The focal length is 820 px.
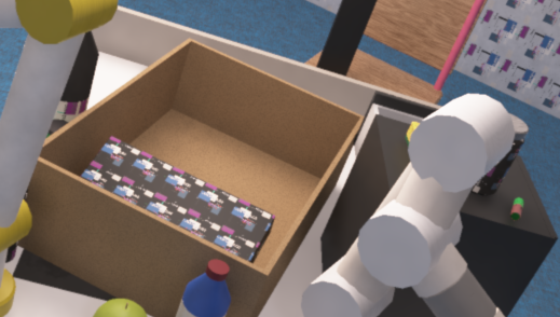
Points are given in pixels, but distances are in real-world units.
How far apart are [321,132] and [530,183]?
17.97 inches

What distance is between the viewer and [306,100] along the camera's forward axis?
166.8cm

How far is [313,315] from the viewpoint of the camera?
1.18m

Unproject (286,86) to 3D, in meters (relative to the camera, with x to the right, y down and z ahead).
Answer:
(0.013, -0.145, 1.669)

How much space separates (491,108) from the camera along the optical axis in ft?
3.40

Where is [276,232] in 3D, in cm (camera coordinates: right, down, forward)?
(-0.6, 13.7, 152.1)

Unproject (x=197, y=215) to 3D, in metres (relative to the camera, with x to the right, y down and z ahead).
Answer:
(-0.132, 0.091, 1.314)

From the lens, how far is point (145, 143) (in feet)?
5.34

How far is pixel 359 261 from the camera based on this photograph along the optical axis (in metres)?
1.14

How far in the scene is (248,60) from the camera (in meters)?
1.90

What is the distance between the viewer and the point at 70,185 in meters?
1.19

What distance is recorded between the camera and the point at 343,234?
1.40 m

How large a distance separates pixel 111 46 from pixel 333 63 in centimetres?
101.3

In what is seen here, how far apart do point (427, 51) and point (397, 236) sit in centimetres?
200.6

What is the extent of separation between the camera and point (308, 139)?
170.3cm
